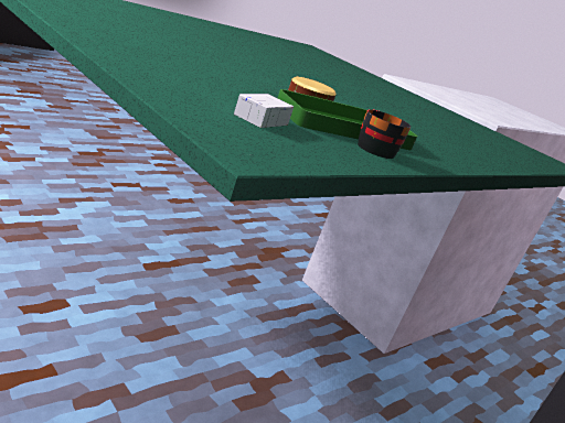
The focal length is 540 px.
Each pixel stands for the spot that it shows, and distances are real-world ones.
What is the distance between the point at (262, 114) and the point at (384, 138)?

Roughly 0.186 m

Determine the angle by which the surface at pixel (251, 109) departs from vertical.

Roughly 0 deg

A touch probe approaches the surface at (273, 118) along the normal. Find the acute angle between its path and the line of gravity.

Roughly 90 deg

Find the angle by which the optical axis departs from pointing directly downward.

Roughly 67 deg

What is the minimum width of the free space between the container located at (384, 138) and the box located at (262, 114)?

Roughly 0.110 m

